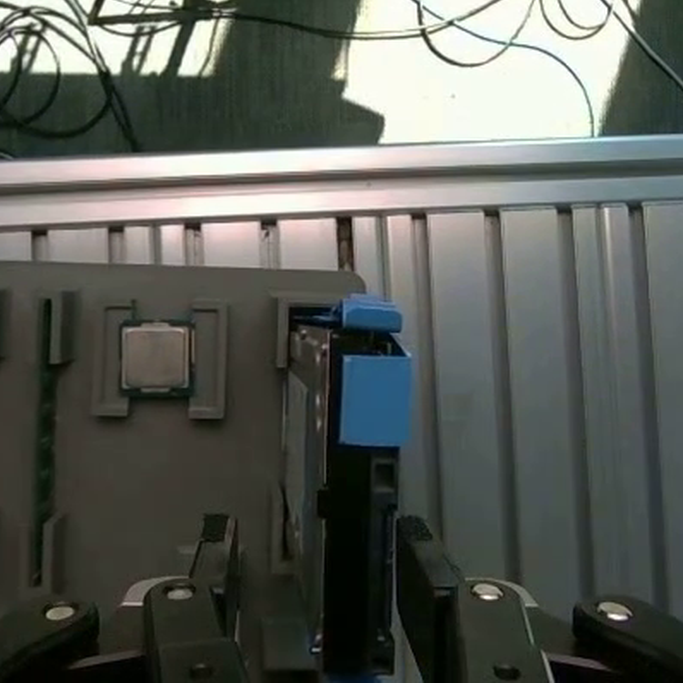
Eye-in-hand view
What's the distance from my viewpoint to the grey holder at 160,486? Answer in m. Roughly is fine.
Estimated at 0.34 m.
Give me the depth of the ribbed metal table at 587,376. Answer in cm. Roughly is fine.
Looks like 36 cm.
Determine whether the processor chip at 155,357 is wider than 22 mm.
Yep.
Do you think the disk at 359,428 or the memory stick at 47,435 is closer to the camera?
The disk is closer.
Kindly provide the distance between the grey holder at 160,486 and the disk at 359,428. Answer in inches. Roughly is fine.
7 in or so.
